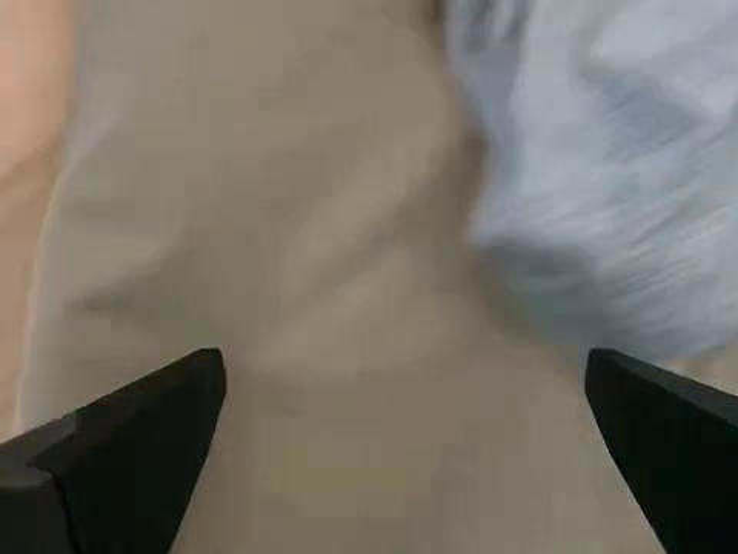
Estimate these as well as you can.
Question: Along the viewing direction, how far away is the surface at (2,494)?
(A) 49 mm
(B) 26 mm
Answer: A

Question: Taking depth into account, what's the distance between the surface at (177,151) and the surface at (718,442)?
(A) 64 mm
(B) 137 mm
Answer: B

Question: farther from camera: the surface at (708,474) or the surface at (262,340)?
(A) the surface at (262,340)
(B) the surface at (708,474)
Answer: A

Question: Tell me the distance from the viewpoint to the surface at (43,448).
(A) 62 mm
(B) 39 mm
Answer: A

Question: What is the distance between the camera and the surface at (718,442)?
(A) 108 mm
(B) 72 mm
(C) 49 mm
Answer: B

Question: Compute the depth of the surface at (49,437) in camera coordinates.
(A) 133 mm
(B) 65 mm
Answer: B

